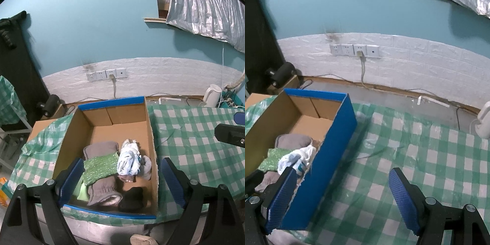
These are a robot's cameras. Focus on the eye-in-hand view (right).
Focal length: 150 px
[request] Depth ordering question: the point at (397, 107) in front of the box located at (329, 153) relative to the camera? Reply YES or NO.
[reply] NO
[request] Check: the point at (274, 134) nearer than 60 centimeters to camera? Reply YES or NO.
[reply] YES
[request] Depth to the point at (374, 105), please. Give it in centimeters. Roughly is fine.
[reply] 46 centimeters
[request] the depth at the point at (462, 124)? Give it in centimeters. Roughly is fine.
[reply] 86 centimeters
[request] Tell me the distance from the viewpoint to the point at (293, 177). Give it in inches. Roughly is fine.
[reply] 4 inches
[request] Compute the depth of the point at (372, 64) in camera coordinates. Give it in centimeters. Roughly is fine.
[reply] 95 centimeters
